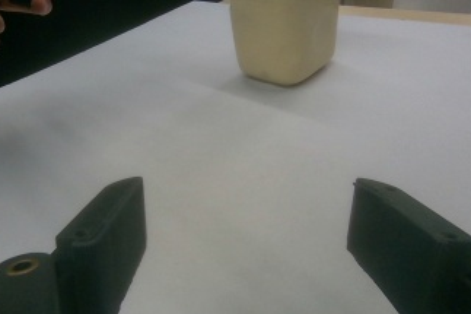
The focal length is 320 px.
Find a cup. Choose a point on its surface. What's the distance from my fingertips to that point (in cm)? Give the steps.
Where the fingertips would meet: at (243, 193), depth ≈ 11.2 cm
Cup: at (285, 37), depth ≈ 27.9 cm
Forward = object depth − fingertip depth = 27.9 − 11.2 = 16.7 cm
Right of the fingertips ≈ 5.0 cm
Down from the fingertips ≈ -12.8 cm
Distance = √(forward² + right² + down²) = √(16.7² + 5.0² + (-12.8)²) = 21.6 cm
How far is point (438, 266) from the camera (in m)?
0.07
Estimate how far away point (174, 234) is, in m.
0.21
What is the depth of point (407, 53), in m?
0.33
